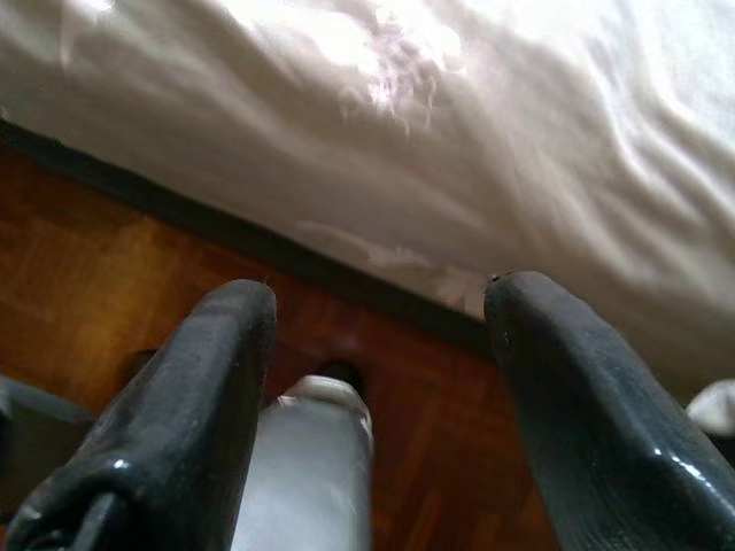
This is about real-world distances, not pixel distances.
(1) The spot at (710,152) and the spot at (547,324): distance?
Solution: 21.0 cm.
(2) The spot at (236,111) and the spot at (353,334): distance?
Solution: 44.1 cm.
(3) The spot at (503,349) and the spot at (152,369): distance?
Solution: 6.5 cm.
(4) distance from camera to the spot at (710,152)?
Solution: 21.7 cm.
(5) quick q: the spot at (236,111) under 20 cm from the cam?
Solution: No.
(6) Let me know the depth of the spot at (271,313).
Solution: 9.7 cm.
